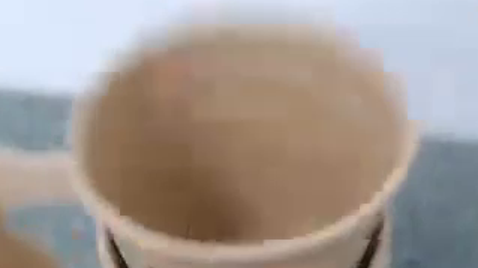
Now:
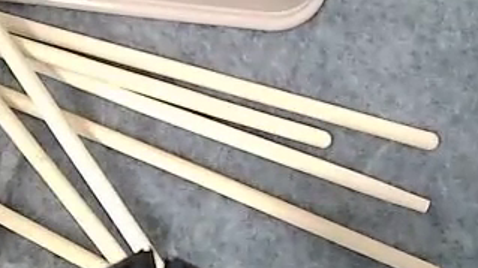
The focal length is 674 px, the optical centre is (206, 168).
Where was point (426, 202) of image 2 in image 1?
out of view
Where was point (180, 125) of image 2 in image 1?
out of view
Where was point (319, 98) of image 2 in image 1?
out of view
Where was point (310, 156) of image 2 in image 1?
out of view
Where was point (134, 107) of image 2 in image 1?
out of view
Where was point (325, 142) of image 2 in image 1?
out of view
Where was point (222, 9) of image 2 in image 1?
out of view
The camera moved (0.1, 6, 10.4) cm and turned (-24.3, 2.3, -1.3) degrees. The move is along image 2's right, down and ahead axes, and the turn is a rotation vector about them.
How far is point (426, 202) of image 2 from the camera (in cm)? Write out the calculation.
In image 1: out of view, so can't triangulate
Depth by eye ≈ 21.0 cm
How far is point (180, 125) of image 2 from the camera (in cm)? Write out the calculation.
In image 1: out of view, so can't triangulate
Depth by eye ≈ 21.5 cm
